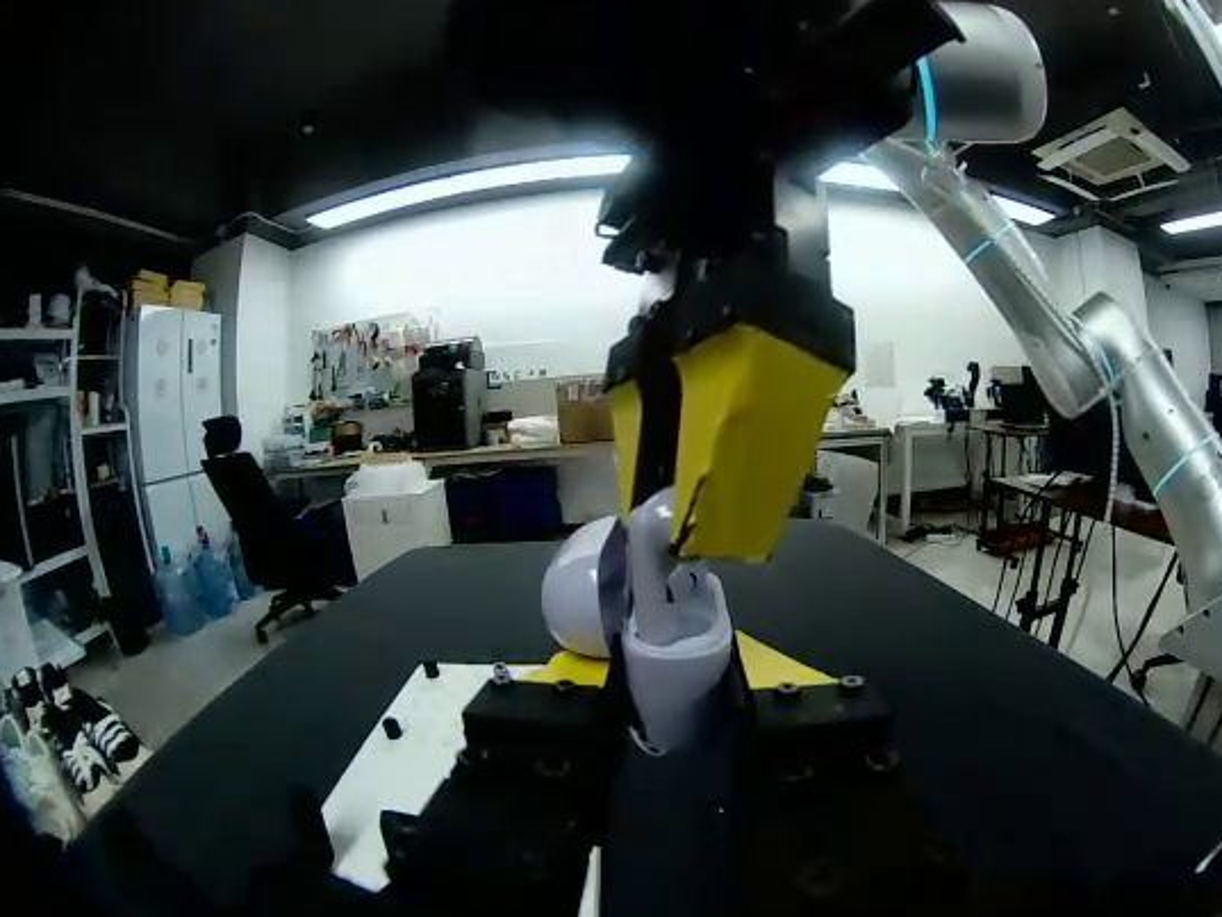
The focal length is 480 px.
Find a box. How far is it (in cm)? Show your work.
Location: (583, 408)
Edge pixels: (580, 379), (587, 440)
Size in the image = √((587 − 580)² + (440 − 379)²) = 61 px
True size ≈ 31.8 cm
Depth = focal length × true size / size in the image = 480 × 31.8 / 61 = 250.2 cm
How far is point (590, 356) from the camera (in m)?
3.035
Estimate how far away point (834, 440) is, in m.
2.367
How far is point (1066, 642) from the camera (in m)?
1.372
